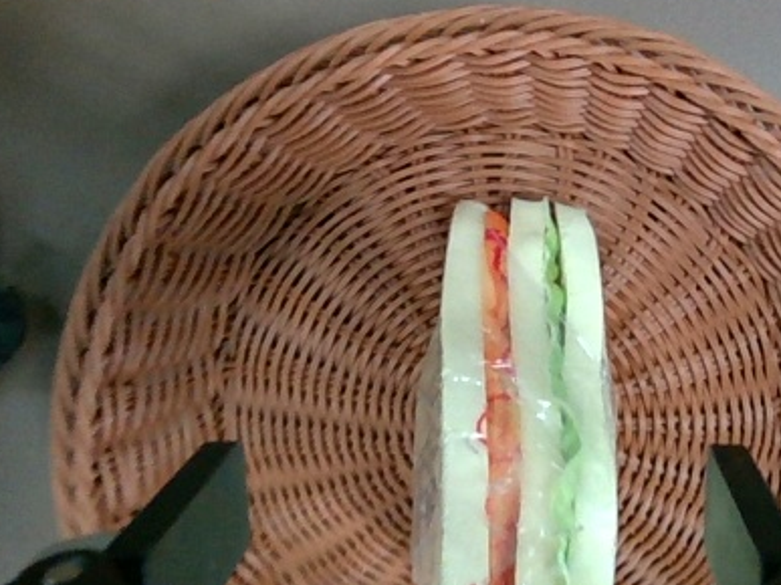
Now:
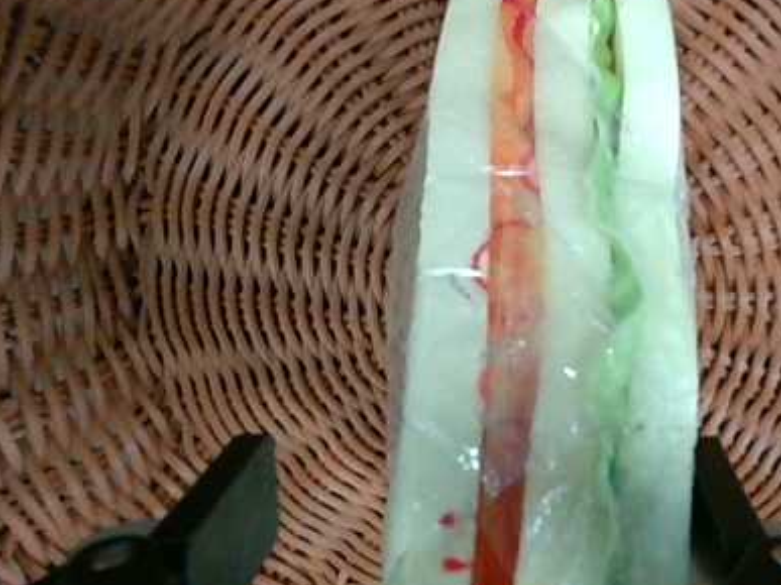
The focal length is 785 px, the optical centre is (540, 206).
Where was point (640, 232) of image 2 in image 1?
[579, 400]
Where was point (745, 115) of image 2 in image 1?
[653, 295]
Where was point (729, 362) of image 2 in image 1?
[650, 467]
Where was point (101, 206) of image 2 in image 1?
[199, 368]
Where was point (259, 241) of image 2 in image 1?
[313, 389]
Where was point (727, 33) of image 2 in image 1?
[638, 239]
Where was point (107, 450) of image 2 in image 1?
hidden
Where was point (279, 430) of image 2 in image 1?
[326, 527]
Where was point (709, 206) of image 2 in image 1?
[630, 359]
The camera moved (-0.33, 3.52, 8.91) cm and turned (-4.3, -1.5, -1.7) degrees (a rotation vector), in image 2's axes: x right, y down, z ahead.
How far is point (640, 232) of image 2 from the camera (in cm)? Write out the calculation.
In image 1: (579, 400)
Lens distortion: small
Corrected for the turn = (579, 400) rotated by (4.3, 1.5, 1.7) degrees = (594, 340)
Parallax in y = 340 - 232 = 108 px
Pixels from centre = 340 - 206 = 134 px
Depth = (focal length * move down - pixels from centre * move ahead) / parallax = (785 * 3.52 - 134 * 8.91) / 108 = (2763.2 - 1193.94) / 108 = 1569.26 / 108 = 14.5 cm
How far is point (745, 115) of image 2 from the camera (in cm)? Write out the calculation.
In image 1: (653, 295)
Lens distortion: small
Corrected for the turn = (653, 295) rotated by (4.3, 1.5, 1.7) degrees = (672, 240)
Parallax in y = 240 - 115 = 125 px
Pixels from centre = 240 - 206 = 34 px
Depth = (focal length * move down - pixels from centre * move ahead) / parallax = (785 * 3.52 - 34 * 8.91) / 125 = (2763.2 - 302.94) / 125 = 2460.26 / 125 = 19.7 cm
